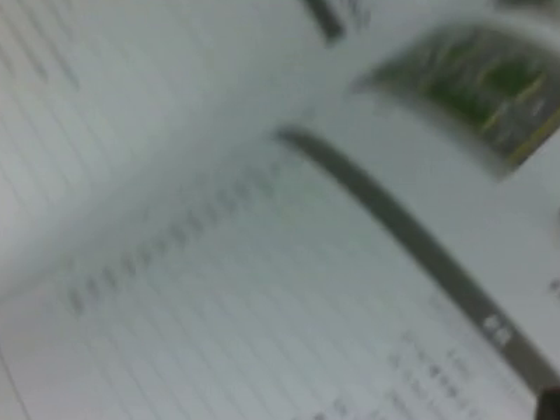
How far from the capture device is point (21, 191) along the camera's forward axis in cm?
26.8

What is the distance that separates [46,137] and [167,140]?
1.58 inches

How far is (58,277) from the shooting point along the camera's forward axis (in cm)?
24.2

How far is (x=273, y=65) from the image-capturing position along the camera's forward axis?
10.99 inches

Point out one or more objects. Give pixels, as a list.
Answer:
- book (233,333)

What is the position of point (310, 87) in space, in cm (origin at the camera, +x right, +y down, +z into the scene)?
(1.0, -4.0, 27.5)

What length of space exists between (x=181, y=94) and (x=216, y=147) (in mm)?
24

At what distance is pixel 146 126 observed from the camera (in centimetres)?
27.4

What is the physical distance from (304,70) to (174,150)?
1.97 inches

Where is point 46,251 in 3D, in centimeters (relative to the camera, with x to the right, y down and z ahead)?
(-7.2, 1.3, 26.1)

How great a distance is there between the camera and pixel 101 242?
0.811ft

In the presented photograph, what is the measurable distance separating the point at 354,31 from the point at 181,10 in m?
0.061

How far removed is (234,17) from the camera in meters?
0.289

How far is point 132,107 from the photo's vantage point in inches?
10.92

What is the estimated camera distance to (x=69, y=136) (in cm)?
27.5
